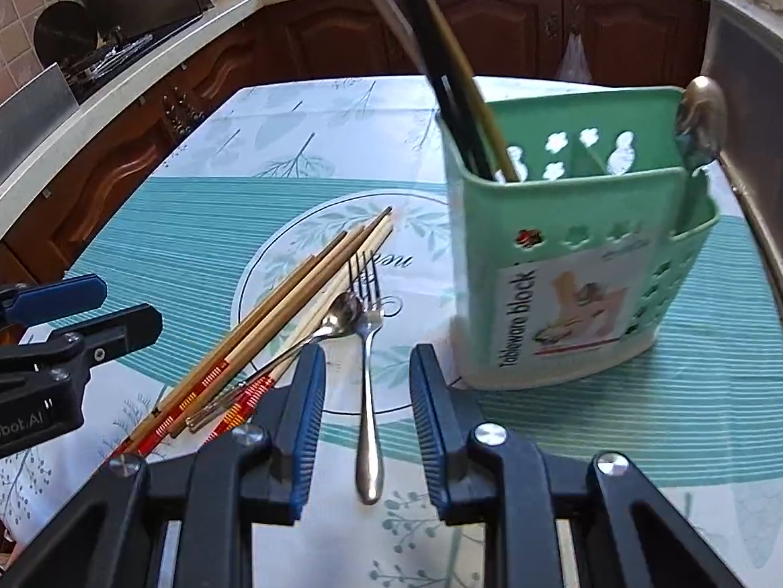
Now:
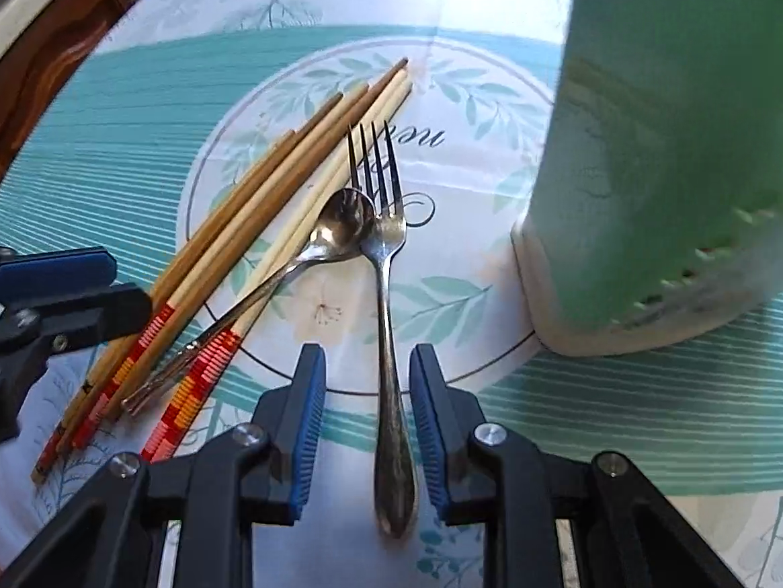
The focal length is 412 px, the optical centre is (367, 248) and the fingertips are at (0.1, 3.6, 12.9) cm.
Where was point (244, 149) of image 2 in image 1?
[280, 265]
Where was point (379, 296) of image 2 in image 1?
[364, 357]
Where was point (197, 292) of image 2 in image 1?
[245, 354]
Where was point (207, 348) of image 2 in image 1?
[251, 386]
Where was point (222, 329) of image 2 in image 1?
[262, 375]
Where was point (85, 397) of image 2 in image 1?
[154, 418]
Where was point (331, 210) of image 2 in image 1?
[336, 305]
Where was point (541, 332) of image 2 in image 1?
[466, 376]
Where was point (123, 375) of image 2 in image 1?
[187, 403]
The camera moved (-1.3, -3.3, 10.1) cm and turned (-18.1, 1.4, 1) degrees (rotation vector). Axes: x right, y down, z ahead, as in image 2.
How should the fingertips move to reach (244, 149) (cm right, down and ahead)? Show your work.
In image 1: (280, 265)
Lens distortion: too large to triangulate
Depth by eye ≈ 21.5 cm
Right of the camera ≈ -6.7 cm
Down from the camera ≈ -5.5 cm
Offset = (right, down, depth) - fingertips = (-6.7, -5.5, 21.5) - (0.1, 3.6, 12.9) = (-6.8, -9.1, 8.6) cm
Would closing now pinch that exact spot? no
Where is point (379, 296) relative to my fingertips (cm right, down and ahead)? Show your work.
In image 1: (364, 357)
Lens distortion: small
Corrected for the turn = (364, 357) rotated by (18.1, -1.4, -1) degrees = (355, 225)
Parallax in y = 225 - 296 = -71 px
Pixels from centre = 225 - 248 = -23 px
Depth = (focal length · move down - pixels from centre · move ahead) / parallax = (412 · (-3.3) - (-23) · 10.1) / (-71) = (-1359.6 - (-232.3)) / (-71) = -1127.3 / (-71) = 15.9 cm
Right of the camera = (x - centre x) · depth / focal length = (379 - 367) · 15.9 / 412 = 0.5 cm
Down from the camera = (y - centre y) · depth / focal length = (296 - 248) · 15.9 / 412 = 1.9 cm
Offset = (right, down, depth) - fingertips = (0.5, 1.9, 15.9) - (0.1, 3.6, 12.9) = (0.4, -1.7, 3.0) cm
Would closing now pinch that exact spot? no
